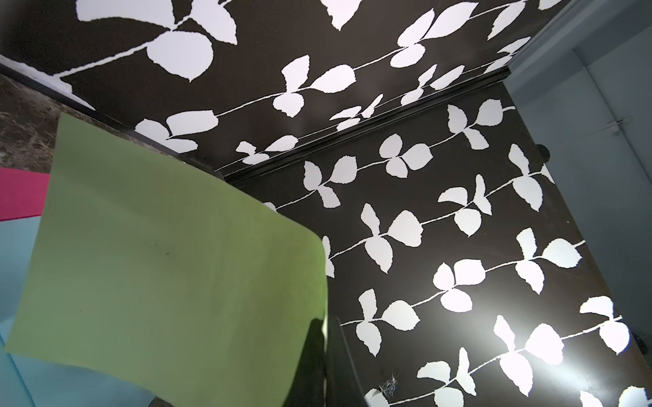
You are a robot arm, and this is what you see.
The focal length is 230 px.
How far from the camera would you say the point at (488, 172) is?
715 mm
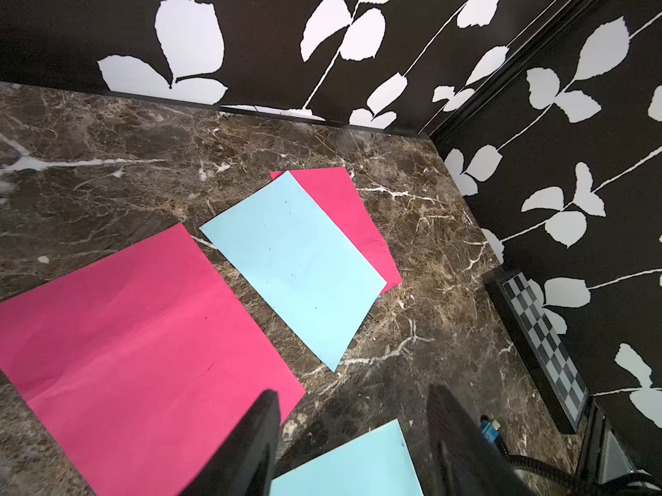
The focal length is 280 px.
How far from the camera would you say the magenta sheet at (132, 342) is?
241 mm
